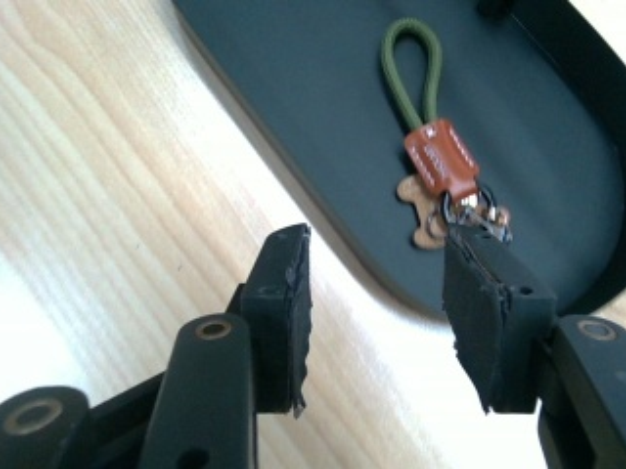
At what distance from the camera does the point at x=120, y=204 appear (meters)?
Looks like 0.208m.
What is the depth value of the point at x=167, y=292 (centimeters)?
I'd say 20.0cm.
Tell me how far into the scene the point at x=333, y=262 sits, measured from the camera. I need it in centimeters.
20.2cm or so.
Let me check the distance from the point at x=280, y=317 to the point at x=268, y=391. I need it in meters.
Roughly 0.014m in a straight line.
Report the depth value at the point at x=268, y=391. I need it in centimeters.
Looks like 7.7cm.
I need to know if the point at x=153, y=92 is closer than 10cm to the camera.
No
